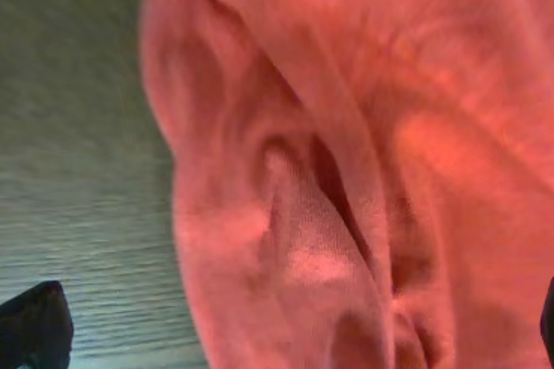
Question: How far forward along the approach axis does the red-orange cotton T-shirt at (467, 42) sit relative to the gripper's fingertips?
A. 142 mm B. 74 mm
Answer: B. 74 mm

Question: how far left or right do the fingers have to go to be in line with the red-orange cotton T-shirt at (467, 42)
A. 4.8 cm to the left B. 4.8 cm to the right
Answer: B. 4.8 cm to the right

